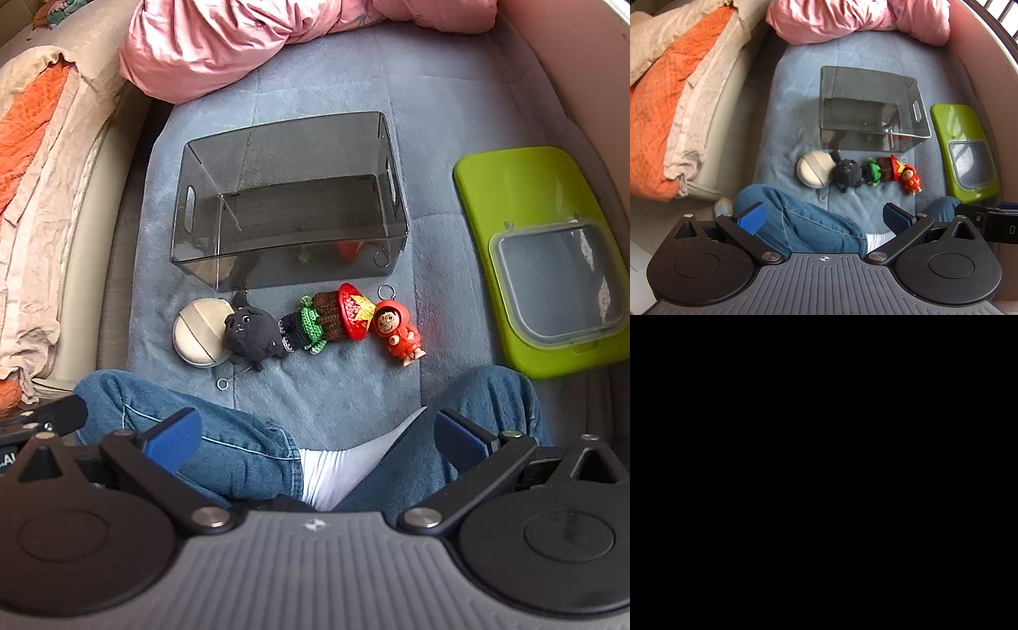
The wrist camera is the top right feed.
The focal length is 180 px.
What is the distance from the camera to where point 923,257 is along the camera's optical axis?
5.5 centimetres

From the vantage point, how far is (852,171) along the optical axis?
0.464m

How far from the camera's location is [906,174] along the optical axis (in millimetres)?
511

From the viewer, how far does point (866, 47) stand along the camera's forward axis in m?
0.655

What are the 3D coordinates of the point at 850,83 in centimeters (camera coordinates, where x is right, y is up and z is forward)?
(8.7, 25.5, 55.8)

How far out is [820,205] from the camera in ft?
1.682

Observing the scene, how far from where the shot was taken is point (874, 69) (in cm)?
61.2

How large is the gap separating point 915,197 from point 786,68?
66.2cm

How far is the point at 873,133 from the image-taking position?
45.5 centimetres

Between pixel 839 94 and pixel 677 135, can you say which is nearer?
pixel 677 135

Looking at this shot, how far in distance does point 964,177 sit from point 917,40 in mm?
716

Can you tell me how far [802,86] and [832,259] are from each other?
637mm

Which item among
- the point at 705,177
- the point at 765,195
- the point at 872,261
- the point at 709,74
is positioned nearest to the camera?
the point at 872,261

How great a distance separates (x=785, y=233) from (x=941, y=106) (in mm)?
686

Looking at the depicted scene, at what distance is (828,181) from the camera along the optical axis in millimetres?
508

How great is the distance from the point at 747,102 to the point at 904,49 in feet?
2.780

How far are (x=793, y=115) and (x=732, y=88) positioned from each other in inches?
16.63

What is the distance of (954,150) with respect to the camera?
19.61 inches

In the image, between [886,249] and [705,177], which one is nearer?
[886,249]

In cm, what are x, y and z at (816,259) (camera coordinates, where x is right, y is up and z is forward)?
(-0.3, -3.7, 6.1)

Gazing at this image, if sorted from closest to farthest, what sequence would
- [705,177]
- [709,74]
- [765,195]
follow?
[765,195]
[709,74]
[705,177]

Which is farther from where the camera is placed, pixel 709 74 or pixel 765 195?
pixel 709 74

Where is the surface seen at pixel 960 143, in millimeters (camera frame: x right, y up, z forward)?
(483, 59, 503)
